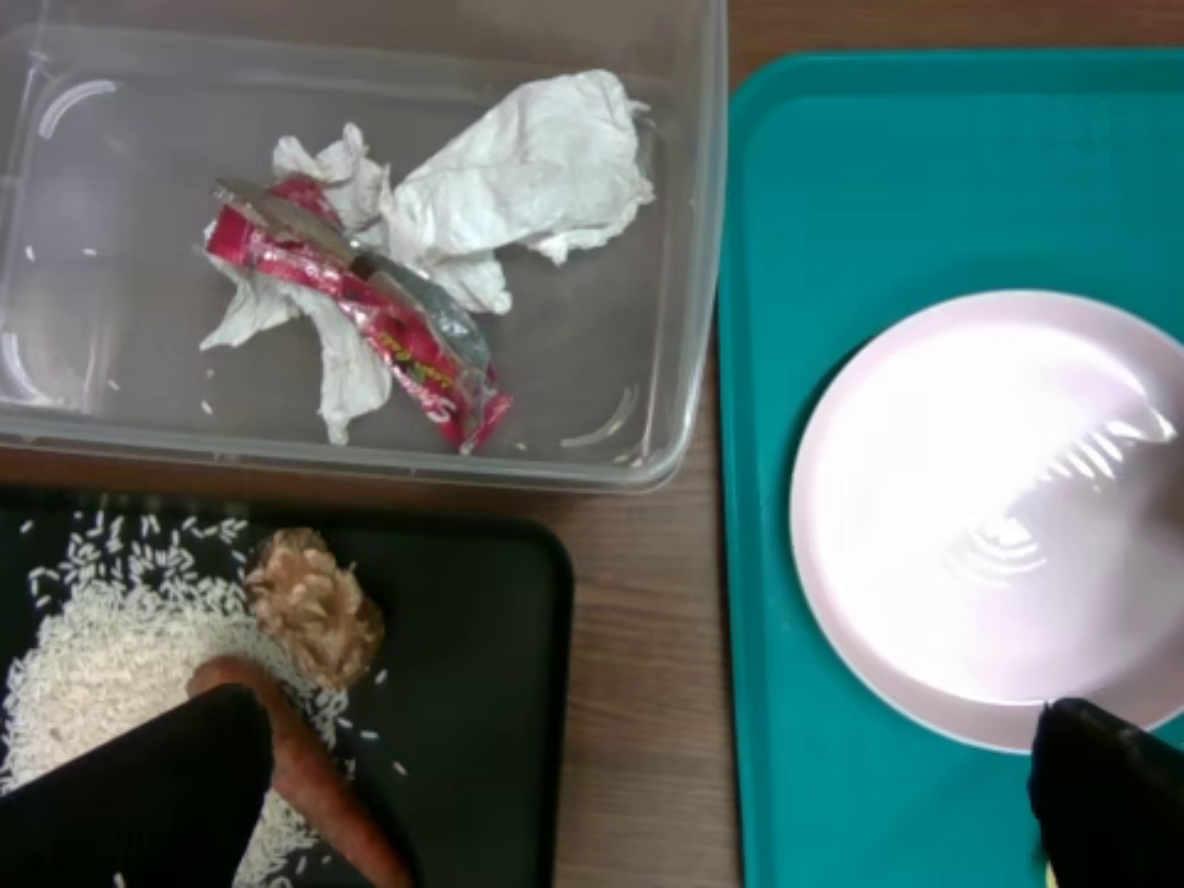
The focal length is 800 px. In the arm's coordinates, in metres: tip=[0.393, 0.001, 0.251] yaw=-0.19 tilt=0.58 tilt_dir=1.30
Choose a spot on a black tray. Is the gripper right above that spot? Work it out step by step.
Black tray: at (467, 578)
Going straight down, the gripper lands at: (622, 598)
Error right in the image ≈ -0.067 m
Error up in the image ≈ 0.009 m
Image right, in the arm's axes = (cos(yaw), sin(yaw)) = (cos(-0.19), sin(-0.19)) = (0.982, -0.189)
Image up, in the arm's axes = (-sin(yaw), cos(yaw)) = (0.189, 0.982)
Move = error right × image right + error up × image up = -0.067 × (0.982, -0.189) + 0.009 × (0.189, 0.982) = (-0.064, 0.022) m
Target = tip + move = (0.393, 0.001) + (-0.064, 0.022) = (0.329, 0.023) m
Distance to move = √((-0.064)² + 0.022²) = 0.068 m
Lined up (within 0.02 m)? 0.068 ≥ 0.02, so no
